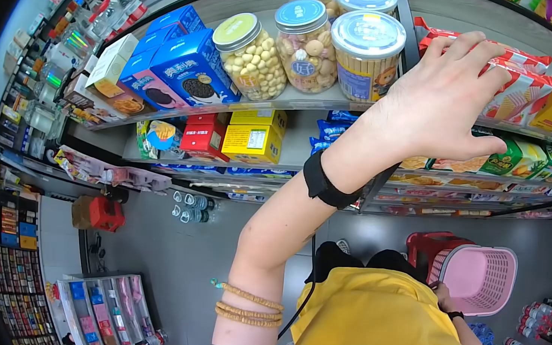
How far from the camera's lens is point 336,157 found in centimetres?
20.5

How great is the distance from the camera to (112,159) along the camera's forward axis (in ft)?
2.60

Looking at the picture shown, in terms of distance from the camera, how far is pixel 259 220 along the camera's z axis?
0.926ft

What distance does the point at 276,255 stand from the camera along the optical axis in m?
0.28

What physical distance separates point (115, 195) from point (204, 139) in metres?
2.05

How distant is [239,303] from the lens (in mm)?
259

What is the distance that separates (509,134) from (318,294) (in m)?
0.59

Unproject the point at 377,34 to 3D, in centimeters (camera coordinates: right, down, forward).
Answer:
(10.7, -16.0, 21.0)

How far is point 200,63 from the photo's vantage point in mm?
278

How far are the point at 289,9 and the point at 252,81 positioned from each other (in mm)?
111

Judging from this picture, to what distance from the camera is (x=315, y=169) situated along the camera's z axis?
221mm

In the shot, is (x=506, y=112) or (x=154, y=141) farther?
(x=154, y=141)

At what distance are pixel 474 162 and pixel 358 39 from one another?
0.35 m

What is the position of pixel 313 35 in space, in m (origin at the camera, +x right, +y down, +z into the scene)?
(0.039, -0.175, 0.256)

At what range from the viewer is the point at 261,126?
0.48 metres

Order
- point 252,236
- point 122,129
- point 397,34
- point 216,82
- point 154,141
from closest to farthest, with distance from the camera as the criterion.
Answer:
point 397,34
point 252,236
point 216,82
point 154,141
point 122,129

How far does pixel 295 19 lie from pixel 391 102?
0.15 meters

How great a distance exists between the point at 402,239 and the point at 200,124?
1.55 m

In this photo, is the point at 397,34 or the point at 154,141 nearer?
the point at 397,34

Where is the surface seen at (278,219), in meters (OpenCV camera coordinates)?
(0.002, 0.052, 0.258)

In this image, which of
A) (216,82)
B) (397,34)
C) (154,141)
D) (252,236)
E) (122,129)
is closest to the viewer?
(397,34)

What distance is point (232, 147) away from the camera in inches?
19.41

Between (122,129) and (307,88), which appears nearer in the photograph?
(307,88)
